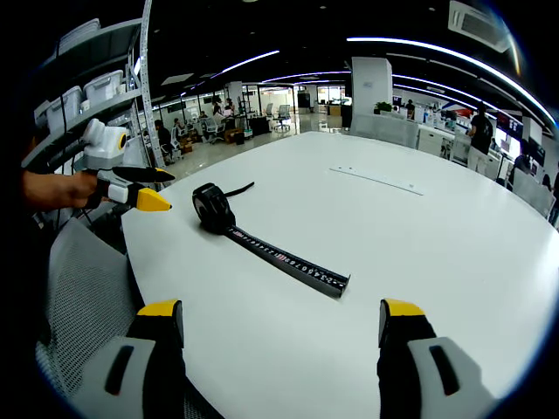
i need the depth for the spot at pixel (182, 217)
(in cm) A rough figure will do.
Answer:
It's 40 cm away.
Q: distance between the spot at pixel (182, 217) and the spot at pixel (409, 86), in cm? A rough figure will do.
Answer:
Approximately 693 cm.
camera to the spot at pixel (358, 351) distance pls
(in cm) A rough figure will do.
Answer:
Maybe 15 cm.
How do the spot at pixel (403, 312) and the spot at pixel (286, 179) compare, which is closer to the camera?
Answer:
The nearer one is the spot at pixel (403, 312).
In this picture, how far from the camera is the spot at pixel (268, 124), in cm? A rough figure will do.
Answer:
I'd say 495 cm.
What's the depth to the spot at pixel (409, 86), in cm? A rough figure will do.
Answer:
Its depth is about 379 cm.
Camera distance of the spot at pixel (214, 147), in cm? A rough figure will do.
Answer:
Estimated at 449 cm.
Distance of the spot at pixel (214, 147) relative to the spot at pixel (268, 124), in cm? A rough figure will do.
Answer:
Just about 171 cm.
